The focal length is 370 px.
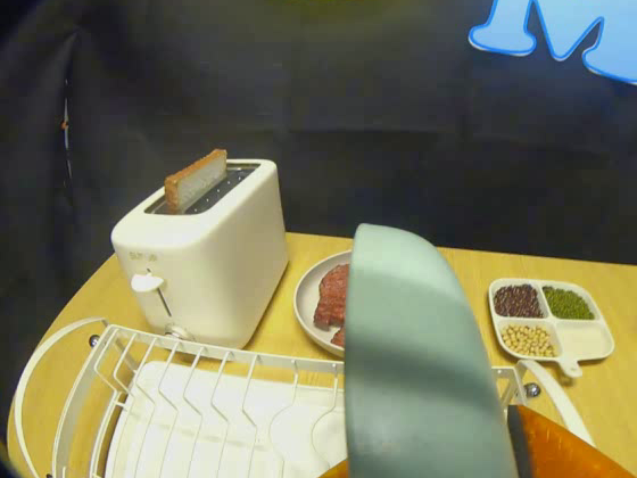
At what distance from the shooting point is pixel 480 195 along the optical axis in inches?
23.52

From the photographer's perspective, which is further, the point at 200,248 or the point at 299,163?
the point at 299,163

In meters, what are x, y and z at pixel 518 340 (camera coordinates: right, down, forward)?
(0.206, 0.126, 0.340)

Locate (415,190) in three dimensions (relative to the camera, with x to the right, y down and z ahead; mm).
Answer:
(162, -95, 618)

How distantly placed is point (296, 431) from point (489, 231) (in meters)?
0.53

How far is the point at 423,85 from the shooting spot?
1.762ft

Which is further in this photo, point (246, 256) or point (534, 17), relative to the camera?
point (534, 17)

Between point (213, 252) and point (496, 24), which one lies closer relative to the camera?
point (213, 252)

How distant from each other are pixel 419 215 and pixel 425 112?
20.7 centimetres

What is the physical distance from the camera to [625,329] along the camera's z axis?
0.34m

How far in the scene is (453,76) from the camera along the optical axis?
0.52m

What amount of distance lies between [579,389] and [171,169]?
74.8 cm

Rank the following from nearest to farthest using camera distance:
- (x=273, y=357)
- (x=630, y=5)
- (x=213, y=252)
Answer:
(x=273, y=357), (x=213, y=252), (x=630, y=5)

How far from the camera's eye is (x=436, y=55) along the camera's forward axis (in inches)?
20.09

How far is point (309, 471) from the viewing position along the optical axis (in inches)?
9.40

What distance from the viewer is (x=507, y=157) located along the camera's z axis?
55.9 cm

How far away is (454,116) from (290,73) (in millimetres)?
285

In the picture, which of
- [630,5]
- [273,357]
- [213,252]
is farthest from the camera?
[630,5]

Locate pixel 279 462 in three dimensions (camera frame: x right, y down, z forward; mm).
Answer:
(-53, 194, 249)

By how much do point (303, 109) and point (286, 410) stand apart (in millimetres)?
496

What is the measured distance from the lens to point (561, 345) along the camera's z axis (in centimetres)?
31.7

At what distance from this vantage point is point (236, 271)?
0.35m

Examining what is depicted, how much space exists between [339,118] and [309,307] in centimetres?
35.2
